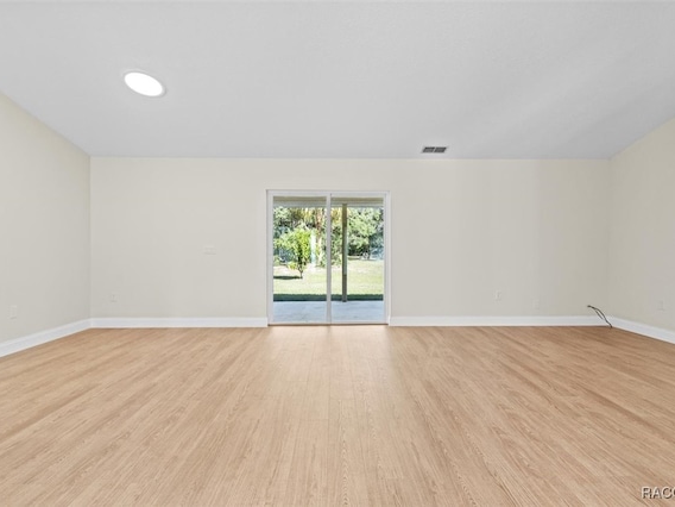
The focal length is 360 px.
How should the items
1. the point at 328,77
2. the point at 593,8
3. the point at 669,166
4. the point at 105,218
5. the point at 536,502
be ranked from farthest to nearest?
the point at 105,218, the point at 669,166, the point at 328,77, the point at 593,8, the point at 536,502

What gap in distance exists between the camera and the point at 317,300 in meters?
5.69

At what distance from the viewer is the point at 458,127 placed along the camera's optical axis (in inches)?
184

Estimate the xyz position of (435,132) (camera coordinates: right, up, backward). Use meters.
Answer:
(1.30, 1.60, -4.78)

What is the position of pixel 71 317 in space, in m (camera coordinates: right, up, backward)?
(-3.65, -0.87, -5.13)

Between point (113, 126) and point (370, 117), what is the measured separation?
10.8 feet

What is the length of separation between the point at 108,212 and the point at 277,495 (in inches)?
206

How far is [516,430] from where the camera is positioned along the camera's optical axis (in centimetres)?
222

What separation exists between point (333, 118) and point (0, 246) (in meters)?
3.96

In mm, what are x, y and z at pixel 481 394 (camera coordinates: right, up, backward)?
(1129, -1098, -2804)

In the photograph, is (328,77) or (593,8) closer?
(593,8)

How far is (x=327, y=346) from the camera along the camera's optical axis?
435 cm

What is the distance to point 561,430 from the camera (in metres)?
2.22

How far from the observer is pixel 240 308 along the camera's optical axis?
552 centimetres

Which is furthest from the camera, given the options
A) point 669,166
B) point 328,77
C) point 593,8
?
point 669,166

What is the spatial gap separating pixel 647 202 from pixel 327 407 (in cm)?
518

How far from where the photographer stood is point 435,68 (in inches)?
142

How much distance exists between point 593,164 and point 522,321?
267 cm

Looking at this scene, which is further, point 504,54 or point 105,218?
point 105,218

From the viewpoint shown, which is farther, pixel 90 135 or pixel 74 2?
pixel 90 135

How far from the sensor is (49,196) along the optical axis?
15.6 ft

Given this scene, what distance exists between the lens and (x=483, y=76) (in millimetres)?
3715

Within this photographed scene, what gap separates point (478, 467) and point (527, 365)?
203 cm
